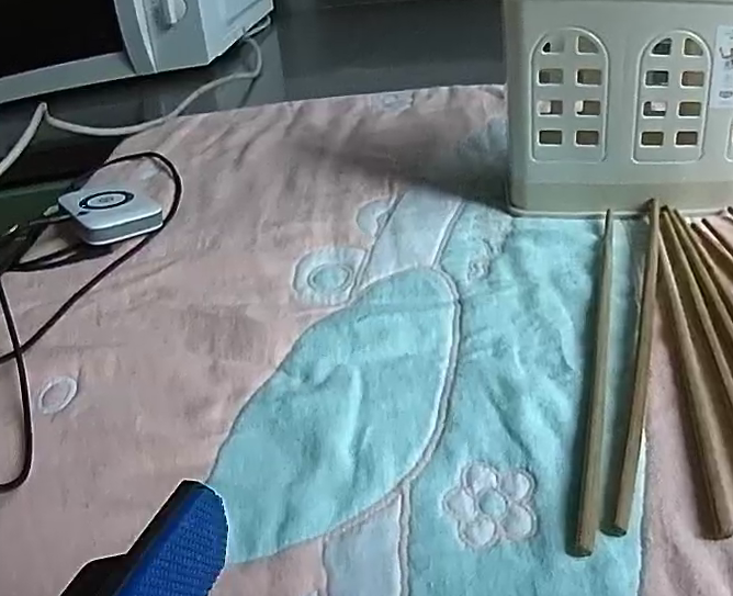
Work out which of the spot at (470, 380) and the spot at (492, 508) is closer to the camera. spot at (492, 508)
Of the two, the spot at (532, 487) and the spot at (394, 110), which is closest to the camera? spot at (532, 487)
What depth would a depth sensor at the camera report for the spot at (68, 427) in inches? No need to be exact. Number only. 13
What's the length of the vector from the spot at (492, 508) to the spot at (394, 110) in inches? No need to be exact. Number only. 17
Is the spot at (92, 138) or the spot at (492, 173) the nearer one? spot at (492, 173)
How far apart, point to point, are the spot at (492, 173) and the spot at (68, 427) in inches? No need to be exact. Number only. 13
Give an estimate of the distance between the spot at (532, 487) and the spot at (92, 138). Report lengths in inches. No need to be exact. Number only. 24
